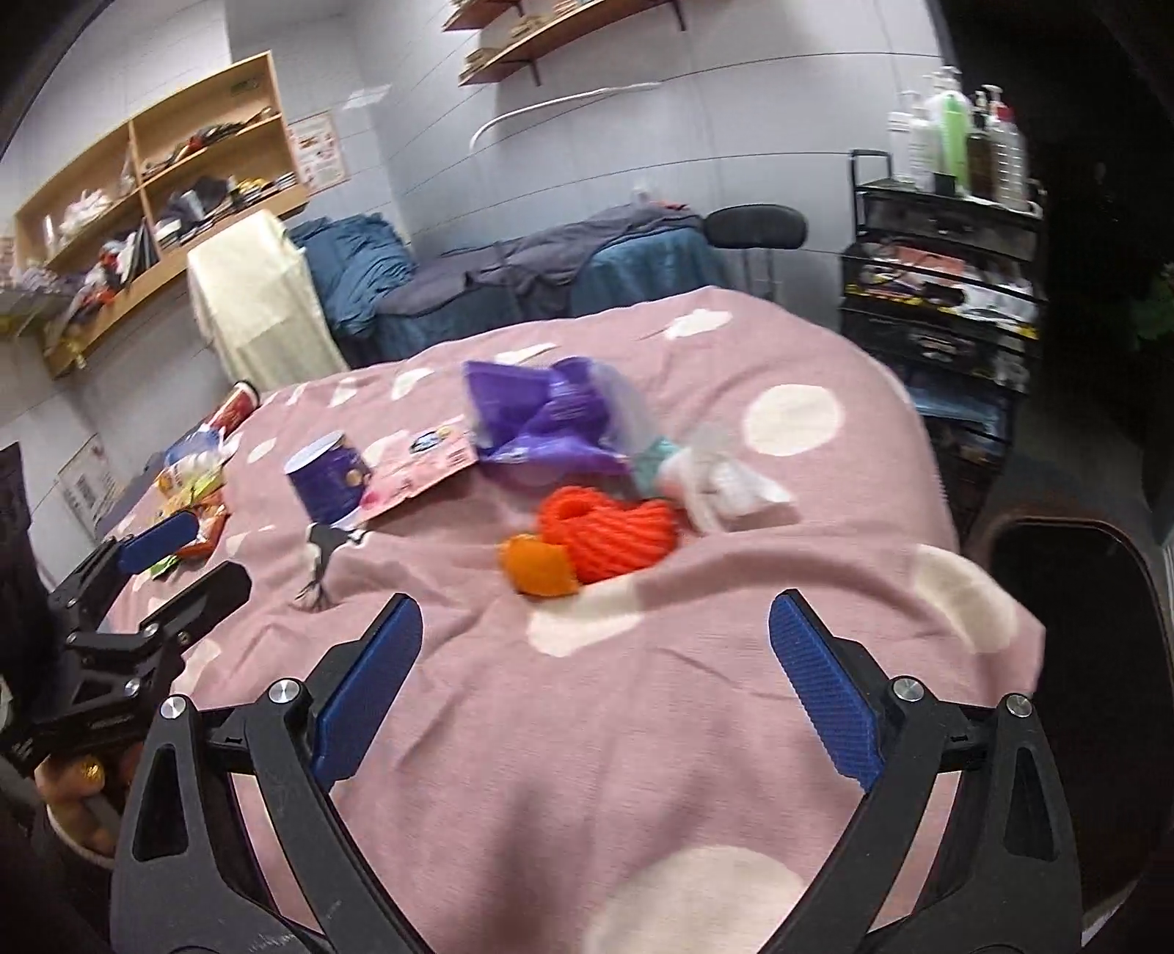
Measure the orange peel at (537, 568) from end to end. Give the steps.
Physical size ≈ 3.9 cm
Edges: (526, 534), (547, 598)
Size in the image = sqrt((547 - 526)^2 + (598 - 534)^2) = 67 px
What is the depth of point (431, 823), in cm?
11.8
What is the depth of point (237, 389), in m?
0.807
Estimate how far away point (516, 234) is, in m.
1.911
